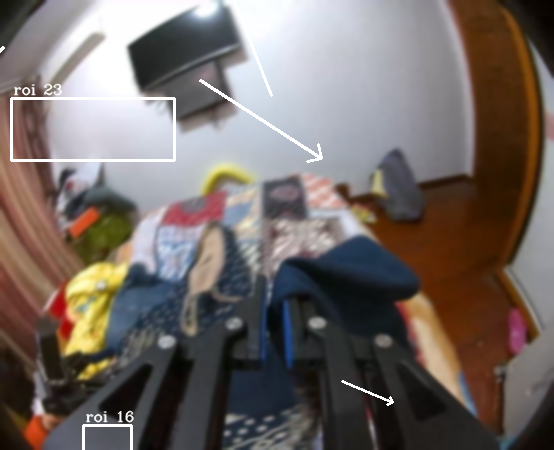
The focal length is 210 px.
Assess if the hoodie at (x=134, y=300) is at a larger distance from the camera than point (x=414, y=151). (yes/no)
No.

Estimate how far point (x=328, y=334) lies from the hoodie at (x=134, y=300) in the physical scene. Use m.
About 0.63 m.

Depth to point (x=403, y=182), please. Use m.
About 1.16 m.

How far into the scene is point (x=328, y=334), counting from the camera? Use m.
About 0.07 m.

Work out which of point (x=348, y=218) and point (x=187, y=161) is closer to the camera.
Point (x=348, y=218).

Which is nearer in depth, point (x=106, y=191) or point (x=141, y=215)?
Point (x=106, y=191).

